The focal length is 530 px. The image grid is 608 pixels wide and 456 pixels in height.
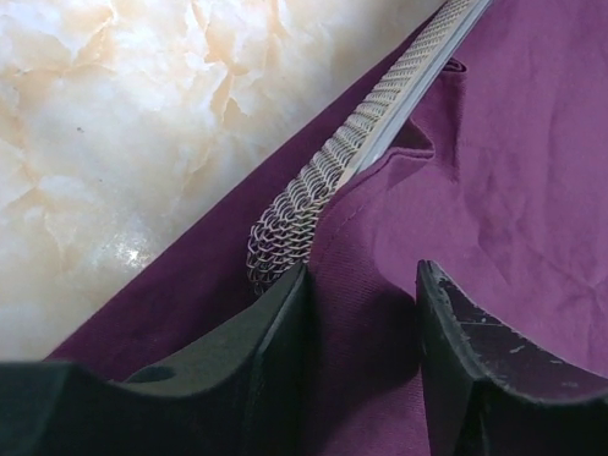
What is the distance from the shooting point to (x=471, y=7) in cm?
21.9

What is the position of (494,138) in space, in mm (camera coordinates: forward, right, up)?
(285, 107, 50)

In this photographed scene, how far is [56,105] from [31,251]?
4.7cm

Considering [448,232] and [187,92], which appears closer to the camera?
[187,92]

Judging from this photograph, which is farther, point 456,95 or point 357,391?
point 456,95

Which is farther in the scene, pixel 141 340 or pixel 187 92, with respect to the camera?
pixel 187 92

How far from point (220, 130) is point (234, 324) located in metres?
0.125

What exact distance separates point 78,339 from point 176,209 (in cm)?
5.2

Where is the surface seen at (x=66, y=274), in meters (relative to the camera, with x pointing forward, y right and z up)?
(0.164, -0.069, -0.013)

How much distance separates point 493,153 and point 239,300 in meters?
0.171

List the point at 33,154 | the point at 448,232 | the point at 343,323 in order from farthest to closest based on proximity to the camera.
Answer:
1. the point at 448,232
2. the point at 33,154
3. the point at 343,323

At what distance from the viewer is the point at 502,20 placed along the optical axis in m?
0.292

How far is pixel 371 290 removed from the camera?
136 mm

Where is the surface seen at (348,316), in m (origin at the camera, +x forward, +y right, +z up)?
(0.134, 0.011, -0.022)

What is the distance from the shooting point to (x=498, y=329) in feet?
0.301

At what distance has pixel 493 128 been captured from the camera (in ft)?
0.937

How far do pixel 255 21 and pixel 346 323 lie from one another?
0.155 meters

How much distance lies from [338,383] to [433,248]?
0.424ft

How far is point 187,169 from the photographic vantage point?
0.642 feet

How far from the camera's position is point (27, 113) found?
0.552 feet

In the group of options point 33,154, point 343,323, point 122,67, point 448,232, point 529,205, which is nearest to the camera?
point 343,323

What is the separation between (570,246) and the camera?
298 millimetres

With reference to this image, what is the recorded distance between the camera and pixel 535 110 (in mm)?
311
